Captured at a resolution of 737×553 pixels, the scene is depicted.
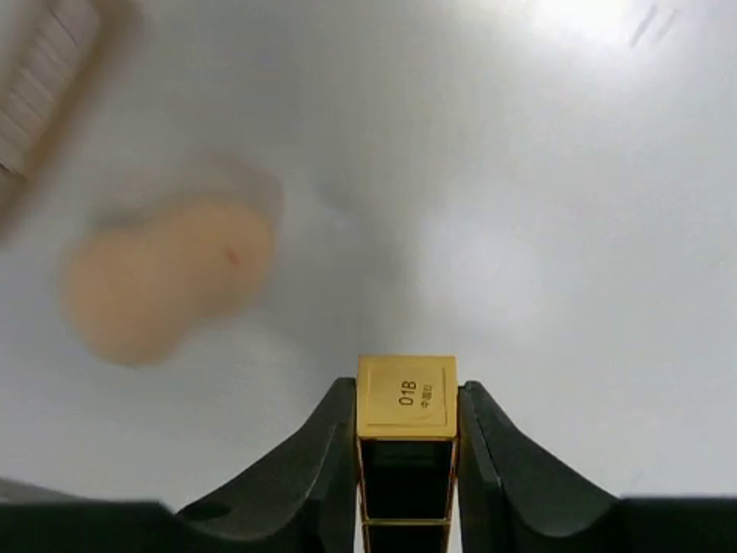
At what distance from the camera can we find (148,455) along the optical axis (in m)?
0.236

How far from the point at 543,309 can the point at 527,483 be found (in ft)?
0.430

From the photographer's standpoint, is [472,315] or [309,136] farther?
[472,315]

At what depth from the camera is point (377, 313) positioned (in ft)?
0.674

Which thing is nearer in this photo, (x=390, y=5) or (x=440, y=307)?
(x=390, y=5)

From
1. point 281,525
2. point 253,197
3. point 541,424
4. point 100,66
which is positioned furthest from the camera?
point 541,424

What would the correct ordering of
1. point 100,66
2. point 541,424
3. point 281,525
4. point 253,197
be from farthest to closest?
point 541,424 > point 253,197 > point 100,66 > point 281,525

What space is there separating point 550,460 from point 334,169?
0.115 m

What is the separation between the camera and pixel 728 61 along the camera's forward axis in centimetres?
16.5

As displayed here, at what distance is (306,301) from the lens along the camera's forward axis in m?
0.203

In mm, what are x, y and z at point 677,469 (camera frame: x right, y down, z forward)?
(128, 80, 241)

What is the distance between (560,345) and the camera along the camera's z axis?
0.211 m

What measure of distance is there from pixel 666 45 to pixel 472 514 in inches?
5.46

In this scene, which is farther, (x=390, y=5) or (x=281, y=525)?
(x=390, y=5)

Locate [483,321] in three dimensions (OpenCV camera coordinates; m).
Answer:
(0.039, 0.015, 0.206)

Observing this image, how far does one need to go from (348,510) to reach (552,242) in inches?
4.65

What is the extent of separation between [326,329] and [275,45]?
90mm

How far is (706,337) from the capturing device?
20.9cm

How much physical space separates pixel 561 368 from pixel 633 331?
2.8 centimetres

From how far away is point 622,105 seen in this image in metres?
0.171

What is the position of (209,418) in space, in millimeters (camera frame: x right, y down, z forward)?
(-58, 52, 228)

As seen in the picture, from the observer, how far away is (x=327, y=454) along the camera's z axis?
0.094 m

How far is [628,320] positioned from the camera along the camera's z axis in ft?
0.675
